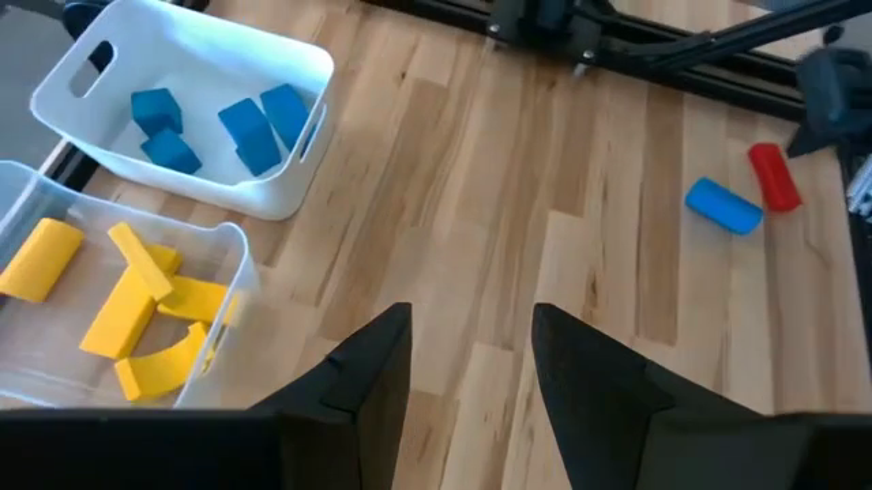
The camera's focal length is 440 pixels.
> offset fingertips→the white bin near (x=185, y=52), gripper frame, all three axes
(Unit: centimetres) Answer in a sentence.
I'd say 24.6 centimetres to the left, 8.9 centimetres up and 34.6 centimetres forward.
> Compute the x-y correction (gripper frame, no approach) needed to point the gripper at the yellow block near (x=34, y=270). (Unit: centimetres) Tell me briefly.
Go 31.2 centimetres to the left and 7.0 centimetres down.
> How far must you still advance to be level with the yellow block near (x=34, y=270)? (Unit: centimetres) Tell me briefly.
The yellow block near (x=34, y=270): 20.3 centimetres.
